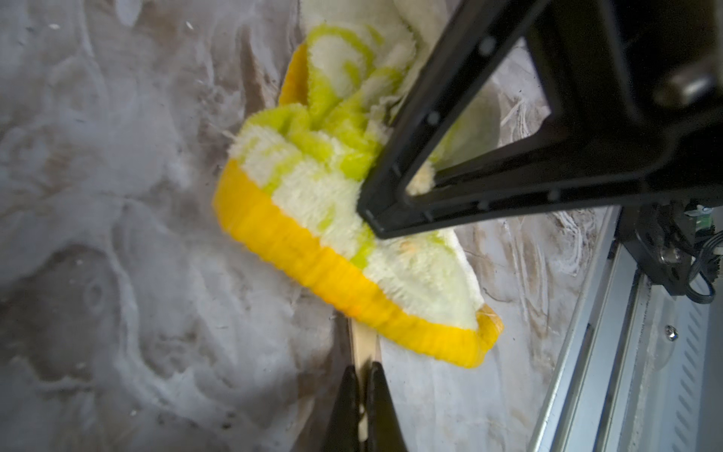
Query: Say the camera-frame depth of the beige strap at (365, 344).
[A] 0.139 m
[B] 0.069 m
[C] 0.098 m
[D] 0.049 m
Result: [C] 0.098 m
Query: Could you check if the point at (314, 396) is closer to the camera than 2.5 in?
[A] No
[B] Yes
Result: [A] No
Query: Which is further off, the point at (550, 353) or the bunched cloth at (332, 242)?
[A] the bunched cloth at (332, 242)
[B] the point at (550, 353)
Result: [B] the point at (550, 353)
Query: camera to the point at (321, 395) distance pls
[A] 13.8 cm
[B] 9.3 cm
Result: [B] 9.3 cm
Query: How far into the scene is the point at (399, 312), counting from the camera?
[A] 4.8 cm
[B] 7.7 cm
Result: [B] 7.7 cm
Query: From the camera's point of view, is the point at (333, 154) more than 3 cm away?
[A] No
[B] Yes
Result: [B] Yes
